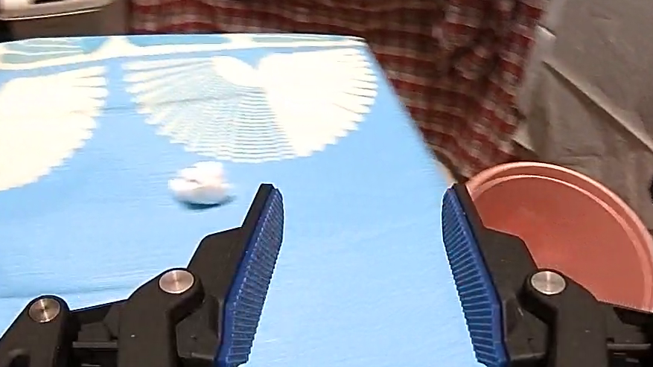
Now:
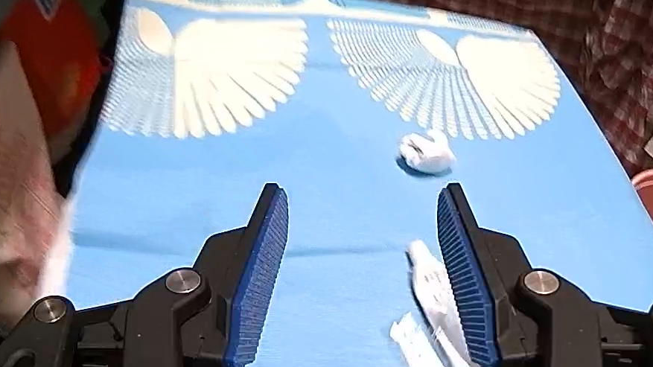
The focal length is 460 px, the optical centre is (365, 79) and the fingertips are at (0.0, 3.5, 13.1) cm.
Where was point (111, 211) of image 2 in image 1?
out of view
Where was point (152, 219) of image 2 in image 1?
out of view
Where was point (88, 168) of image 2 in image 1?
out of view
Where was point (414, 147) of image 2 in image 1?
[189, 180]
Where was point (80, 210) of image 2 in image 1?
out of view
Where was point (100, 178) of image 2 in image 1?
out of view
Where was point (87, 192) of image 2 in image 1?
out of view
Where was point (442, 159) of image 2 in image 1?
[210, 190]
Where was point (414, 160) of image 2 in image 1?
[187, 192]
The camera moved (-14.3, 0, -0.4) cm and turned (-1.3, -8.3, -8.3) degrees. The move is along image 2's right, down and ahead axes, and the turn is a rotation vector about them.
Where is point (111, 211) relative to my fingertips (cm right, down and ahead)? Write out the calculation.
In image 1: out of view, so can't triangulate
Depth by eye ≈ 26.5 cm
Right of the camera ≈ -17.0 cm
Down from the camera ≈ 8.8 cm
From the fingertips = (right, down, depth) − fingertips = (-17.0, 8.8, 26.5) − (0.0, 3.5, 13.1) = (-17.0, 5.3, 13.4) cm
Between the fingers? no
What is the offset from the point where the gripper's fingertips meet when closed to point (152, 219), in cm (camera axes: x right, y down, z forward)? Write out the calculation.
In image 1: out of view, so can't triangulate
Depth by eye ≈ 27.3 cm
Right of the camera ≈ -14.2 cm
Down from the camera ≈ 9.4 cm
From the fingertips = (right, down, depth) − fingertips = (-14.2, 9.4, 27.3) − (0.0, 3.5, 13.1) = (-14.2, 5.9, 14.2) cm
Between the fingers? no
